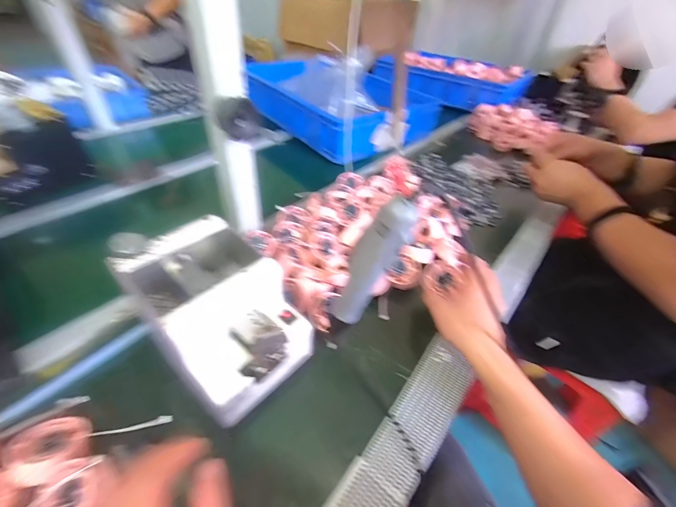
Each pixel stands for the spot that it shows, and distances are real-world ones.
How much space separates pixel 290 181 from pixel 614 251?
86.4 centimetres

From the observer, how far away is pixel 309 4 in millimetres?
1571

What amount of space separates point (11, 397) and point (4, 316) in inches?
6.10

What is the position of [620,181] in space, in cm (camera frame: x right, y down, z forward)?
(67.7, -17.2, 72.7)

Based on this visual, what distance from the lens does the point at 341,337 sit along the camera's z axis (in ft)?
1.375

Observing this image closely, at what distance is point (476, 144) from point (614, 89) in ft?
1.589

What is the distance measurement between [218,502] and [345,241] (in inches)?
16.18

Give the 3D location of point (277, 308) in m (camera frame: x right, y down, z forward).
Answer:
(-0.070, 0.063, 0.348)

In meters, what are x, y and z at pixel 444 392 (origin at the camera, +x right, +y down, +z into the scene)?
(0.131, 0.170, 0.373)

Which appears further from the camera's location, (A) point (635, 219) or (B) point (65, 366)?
(A) point (635, 219)

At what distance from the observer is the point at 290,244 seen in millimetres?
505

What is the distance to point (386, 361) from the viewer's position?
399mm

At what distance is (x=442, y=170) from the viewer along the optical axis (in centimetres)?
82.2

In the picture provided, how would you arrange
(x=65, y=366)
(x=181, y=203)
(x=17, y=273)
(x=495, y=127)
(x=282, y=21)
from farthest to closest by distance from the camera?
(x=282, y=21)
(x=181, y=203)
(x=495, y=127)
(x=17, y=273)
(x=65, y=366)

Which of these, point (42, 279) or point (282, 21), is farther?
point (282, 21)

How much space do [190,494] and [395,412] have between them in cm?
22.2

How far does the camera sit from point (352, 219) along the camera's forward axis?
1.839ft

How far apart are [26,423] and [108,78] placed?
41.59 inches

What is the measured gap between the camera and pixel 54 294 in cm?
67.3

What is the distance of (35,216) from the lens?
543 mm

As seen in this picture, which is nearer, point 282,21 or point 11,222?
point 11,222

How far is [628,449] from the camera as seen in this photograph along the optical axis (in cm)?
99.5

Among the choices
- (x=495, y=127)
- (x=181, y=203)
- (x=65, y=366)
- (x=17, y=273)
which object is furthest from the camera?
(x=181, y=203)
